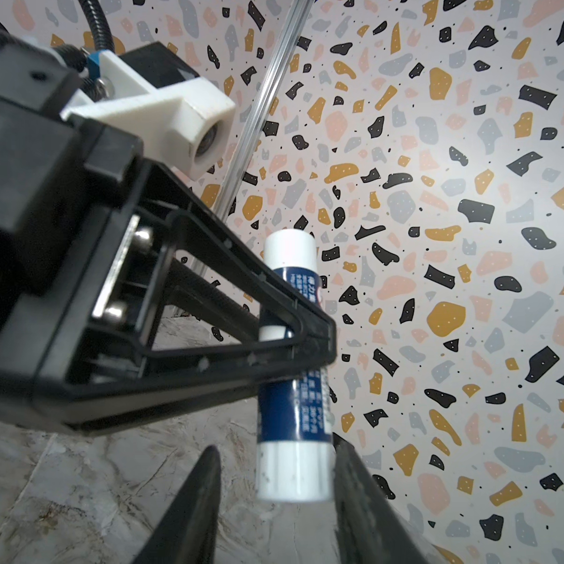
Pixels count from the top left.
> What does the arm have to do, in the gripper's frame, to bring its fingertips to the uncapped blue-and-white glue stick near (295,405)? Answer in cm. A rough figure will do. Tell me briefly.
1cm to the right, 1cm up and 1cm forward.
